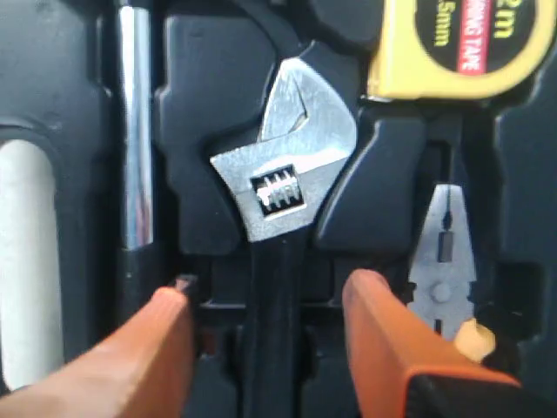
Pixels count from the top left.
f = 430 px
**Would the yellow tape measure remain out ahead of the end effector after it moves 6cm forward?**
No.

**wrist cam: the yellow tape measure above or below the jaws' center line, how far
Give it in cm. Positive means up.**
+6.8

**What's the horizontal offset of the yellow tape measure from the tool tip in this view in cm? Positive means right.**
+5.8

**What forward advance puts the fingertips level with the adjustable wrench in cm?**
3.3

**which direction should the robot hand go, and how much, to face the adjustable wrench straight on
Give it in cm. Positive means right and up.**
[+0.3, +2.5]

